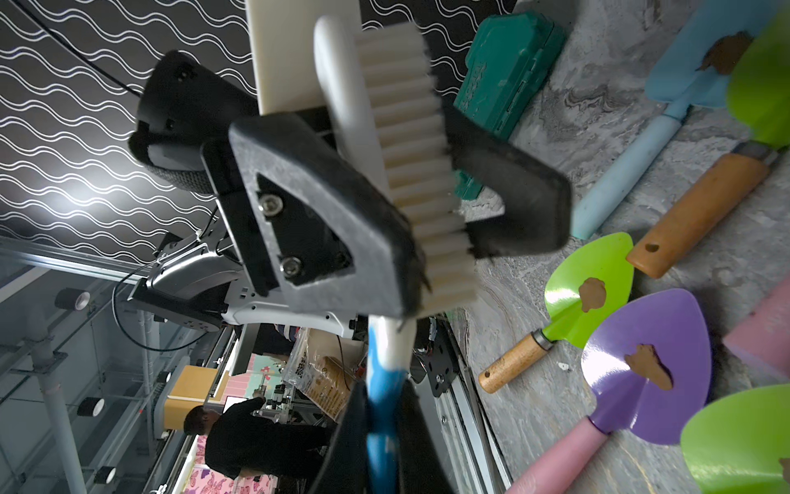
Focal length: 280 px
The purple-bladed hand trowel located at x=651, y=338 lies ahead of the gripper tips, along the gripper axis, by 8.6 cm.
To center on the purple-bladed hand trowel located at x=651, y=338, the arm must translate right.
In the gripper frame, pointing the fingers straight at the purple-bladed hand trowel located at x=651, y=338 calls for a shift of 18.5 cm right and 5.7 cm down.
